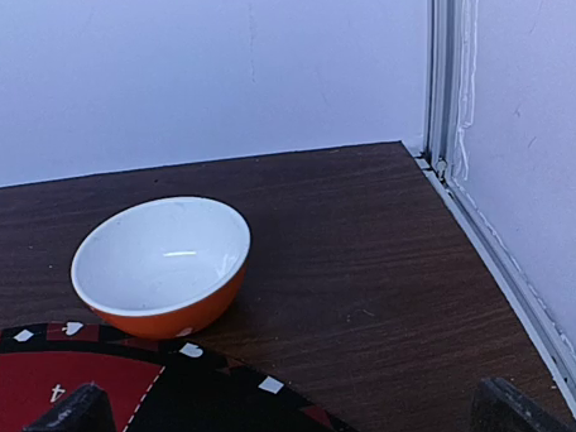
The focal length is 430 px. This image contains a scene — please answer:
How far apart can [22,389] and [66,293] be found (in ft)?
0.32

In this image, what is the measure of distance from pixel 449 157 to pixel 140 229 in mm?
353

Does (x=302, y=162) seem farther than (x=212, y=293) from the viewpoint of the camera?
Yes

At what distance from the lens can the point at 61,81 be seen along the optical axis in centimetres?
42.7

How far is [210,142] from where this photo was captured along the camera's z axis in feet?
1.57

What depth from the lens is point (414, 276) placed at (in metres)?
0.30

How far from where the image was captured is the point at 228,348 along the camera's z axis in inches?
10.26

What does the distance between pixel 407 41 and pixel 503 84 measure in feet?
0.43

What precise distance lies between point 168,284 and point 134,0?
0.30m

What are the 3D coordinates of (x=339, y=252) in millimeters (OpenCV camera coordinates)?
(40, 28, 333)

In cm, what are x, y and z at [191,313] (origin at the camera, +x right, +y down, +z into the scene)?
(-5.2, 5.4, 22.6)

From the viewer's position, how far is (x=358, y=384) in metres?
0.23

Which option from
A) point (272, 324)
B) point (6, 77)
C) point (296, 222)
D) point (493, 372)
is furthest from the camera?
point (6, 77)

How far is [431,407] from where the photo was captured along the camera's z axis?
211mm

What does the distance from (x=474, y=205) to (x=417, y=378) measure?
26.6 cm

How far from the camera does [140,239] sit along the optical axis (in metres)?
0.30

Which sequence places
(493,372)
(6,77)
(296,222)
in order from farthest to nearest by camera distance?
(6,77), (296,222), (493,372)

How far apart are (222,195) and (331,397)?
24.3cm

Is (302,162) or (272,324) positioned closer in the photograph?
(272,324)

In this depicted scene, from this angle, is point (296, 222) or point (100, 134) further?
point (100, 134)

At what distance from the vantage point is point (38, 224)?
39.6 centimetres

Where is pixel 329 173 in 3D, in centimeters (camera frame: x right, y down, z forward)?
(4.2, -4.3, 43.7)

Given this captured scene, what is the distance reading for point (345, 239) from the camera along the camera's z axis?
345mm
